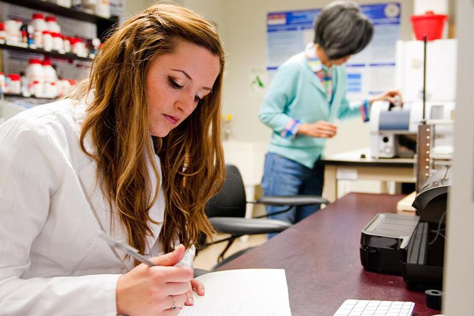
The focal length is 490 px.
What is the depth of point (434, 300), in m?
0.907
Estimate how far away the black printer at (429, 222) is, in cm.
100.8
